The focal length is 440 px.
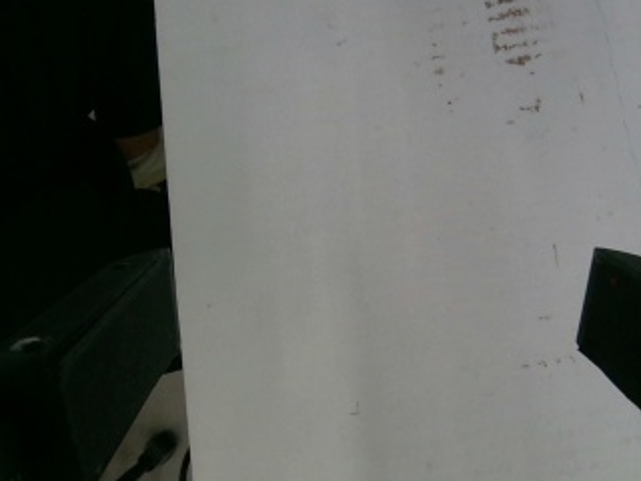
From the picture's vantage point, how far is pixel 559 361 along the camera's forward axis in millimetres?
257

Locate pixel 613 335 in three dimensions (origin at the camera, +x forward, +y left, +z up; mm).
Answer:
(85, -59, -19)

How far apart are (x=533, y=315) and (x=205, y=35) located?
27.9 centimetres

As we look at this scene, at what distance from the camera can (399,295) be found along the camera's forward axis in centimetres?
26.6

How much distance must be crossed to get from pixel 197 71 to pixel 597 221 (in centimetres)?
27.6

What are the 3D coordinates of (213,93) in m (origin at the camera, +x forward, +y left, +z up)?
(0.288, 0.070, 0.097)

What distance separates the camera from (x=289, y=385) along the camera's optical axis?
262mm

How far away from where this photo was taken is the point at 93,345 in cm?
6.6

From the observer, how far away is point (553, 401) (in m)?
0.254

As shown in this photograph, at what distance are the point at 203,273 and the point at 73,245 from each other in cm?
21.6

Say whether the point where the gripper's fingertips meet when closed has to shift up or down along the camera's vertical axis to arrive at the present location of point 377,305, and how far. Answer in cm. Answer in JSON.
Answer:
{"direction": "down", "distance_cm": 3.3}

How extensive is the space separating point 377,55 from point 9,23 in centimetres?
35.9

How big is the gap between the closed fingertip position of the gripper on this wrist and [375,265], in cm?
15.9

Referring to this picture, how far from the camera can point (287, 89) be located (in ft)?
0.938

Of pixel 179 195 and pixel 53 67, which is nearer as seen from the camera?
pixel 179 195

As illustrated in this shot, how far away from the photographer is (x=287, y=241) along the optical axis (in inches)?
10.77

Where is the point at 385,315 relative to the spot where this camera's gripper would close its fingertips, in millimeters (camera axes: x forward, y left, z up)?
(153, -27, -40)

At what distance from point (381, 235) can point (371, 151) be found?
0.180ft

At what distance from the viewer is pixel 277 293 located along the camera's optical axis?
270 millimetres

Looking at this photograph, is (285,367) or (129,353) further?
(285,367)

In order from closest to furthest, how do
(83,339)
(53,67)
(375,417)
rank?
(83,339) → (375,417) → (53,67)

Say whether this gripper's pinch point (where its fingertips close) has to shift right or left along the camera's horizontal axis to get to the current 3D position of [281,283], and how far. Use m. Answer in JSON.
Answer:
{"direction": "left", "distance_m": 0.037}

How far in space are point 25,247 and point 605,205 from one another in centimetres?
46.6

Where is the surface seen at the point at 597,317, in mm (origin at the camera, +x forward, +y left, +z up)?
(89, -59, -16)

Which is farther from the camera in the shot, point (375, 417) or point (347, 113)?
point (347, 113)

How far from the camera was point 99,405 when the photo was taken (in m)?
0.068

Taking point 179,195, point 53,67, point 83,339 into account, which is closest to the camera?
point 83,339
